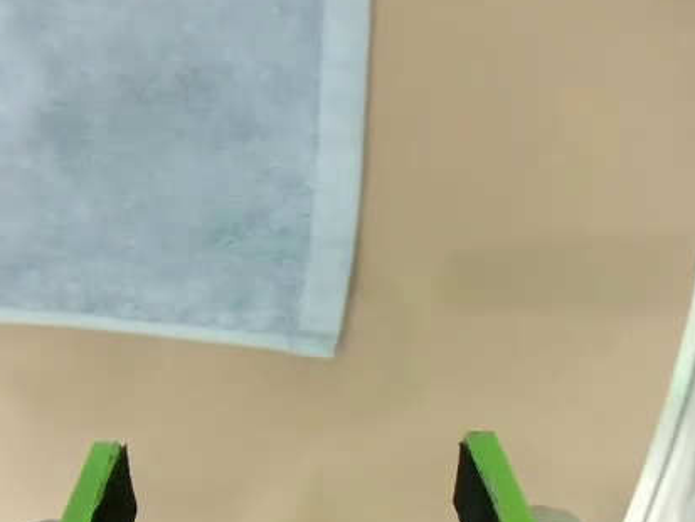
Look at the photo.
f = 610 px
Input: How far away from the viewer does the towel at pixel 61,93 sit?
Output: Looks like 9 in.
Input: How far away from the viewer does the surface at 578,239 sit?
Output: Looks like 10 in.
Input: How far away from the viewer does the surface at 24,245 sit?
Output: Looks like 10 in.
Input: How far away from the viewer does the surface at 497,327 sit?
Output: Looks like 10 in.
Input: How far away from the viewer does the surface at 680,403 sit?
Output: Looks like 17 in.
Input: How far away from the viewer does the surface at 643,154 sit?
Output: Looks like 9 in.
